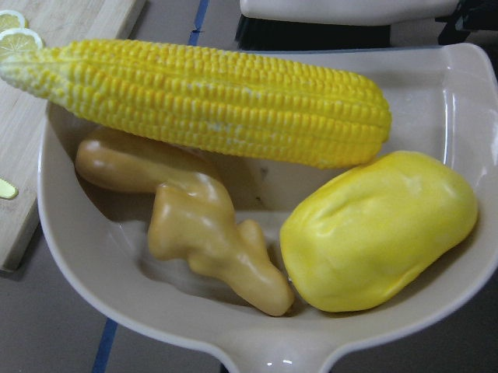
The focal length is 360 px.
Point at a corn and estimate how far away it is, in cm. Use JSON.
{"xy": [208, 99], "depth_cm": 17.1}
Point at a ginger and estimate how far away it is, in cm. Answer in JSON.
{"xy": [194, 228], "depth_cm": 18.0}
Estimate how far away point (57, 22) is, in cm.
37.4
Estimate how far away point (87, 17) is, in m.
0.374
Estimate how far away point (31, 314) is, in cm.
28.9
